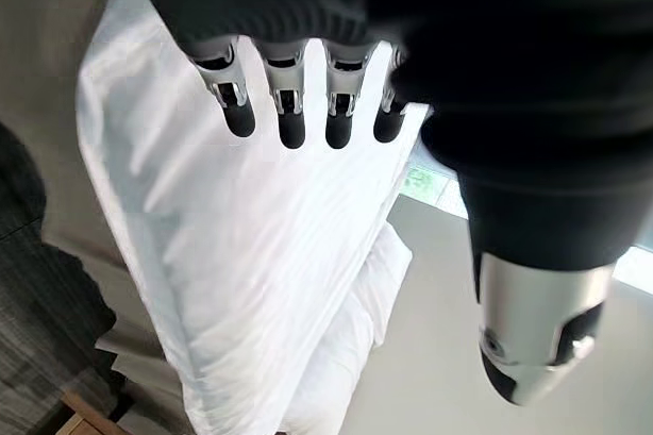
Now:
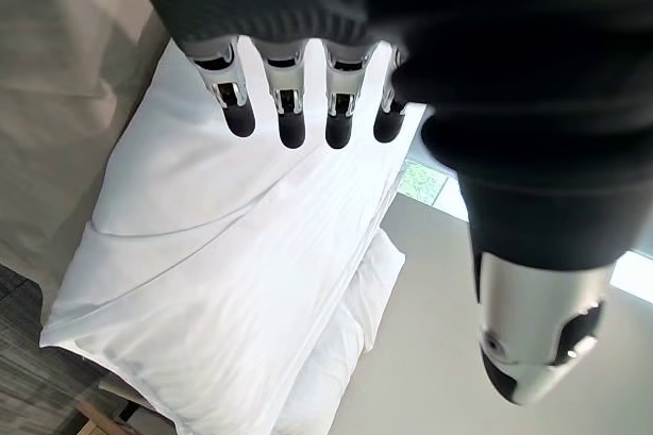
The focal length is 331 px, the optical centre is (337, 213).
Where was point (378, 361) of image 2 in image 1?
[388, 357]
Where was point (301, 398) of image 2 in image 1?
[313, 388]
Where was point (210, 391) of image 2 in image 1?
[239, 309]
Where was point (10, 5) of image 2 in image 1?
out of view
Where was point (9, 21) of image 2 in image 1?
out of view
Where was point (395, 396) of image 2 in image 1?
[409, 394]
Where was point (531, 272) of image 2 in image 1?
on the gripper
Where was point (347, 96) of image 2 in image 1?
on the gripper
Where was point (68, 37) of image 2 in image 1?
out of view
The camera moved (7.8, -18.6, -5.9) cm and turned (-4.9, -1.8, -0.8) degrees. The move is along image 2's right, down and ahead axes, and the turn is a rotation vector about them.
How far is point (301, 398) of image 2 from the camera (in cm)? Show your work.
Same point in image 1: (313, 388)
Lens distortion: small
With the camera's turn undone = (313, 388) rotated by (4.9, 1.8, 0.8) degrees = (322, 353)
Shift in y = 353 - 398 = -45 px
Pixels from centre = 353 - 213 = 140 px
Depth = (focal length * move down - pixels from centre * move ahead) / shift = (331 * (-18.6) - 140 * (-5.9)) / (-45) = (-6156.6 - (-826)) / (-45) = -5330.6 / (-45) = 118.5 cm
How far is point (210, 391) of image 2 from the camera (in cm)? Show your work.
Same point in image 1: (239, 309)
Lens distortion: small
With the camera's turn undone = (239, 309) rotated by (4.9, 1.8, 0.8) degrees = (251, 277)
Shift in y = 277 - 391 = -114 px
Pixels from centre = 277 - 213 = 64 px
Depth = (focal length * move down - pixels from centre * move ahead) / shift = (331 * (-18.6) - 64 * (-5.9)) / (-114) = (-6156.6 - (-377.6)) / (-114) = -5779 / (-114) = 50.7 cm
